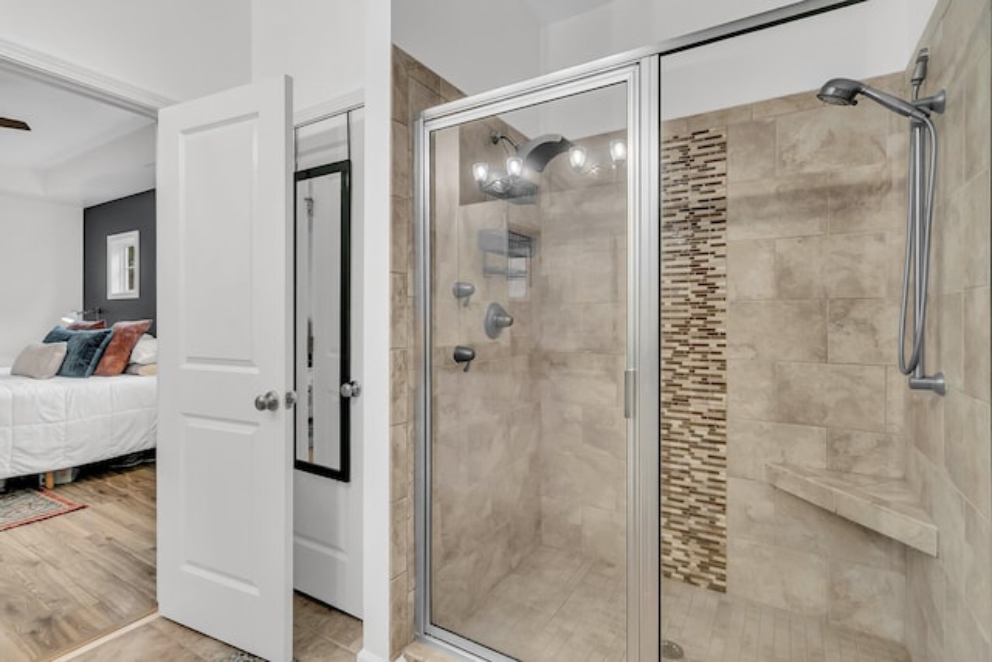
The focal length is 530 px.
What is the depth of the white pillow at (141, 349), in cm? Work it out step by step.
Opposite edges: (145, 333), (145, 365)
Physical size ≈ 26.5 cm
Apparent size = 365 − 333 = 32 px
Depth = focal length × physical size ÷ apparent size = 530 × 26.5 ÷ 32 = 438.9 cm
